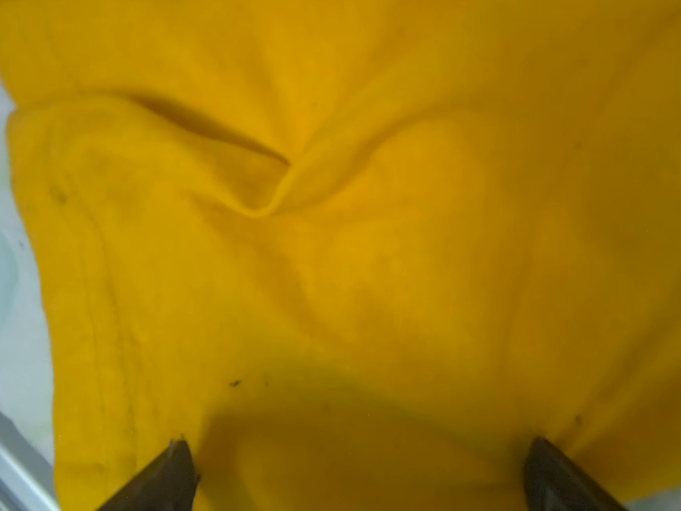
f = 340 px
Could you tell me the side and height adjustment to line the gripper up with the yellow t-shirt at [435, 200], in mm? No need to be exact.
21 mm right / 61 mm up
Tell me how much farther the gripper must advance to line up with the yellow t-shirt. Report lengths in mm. No need to be exact.
24 mm
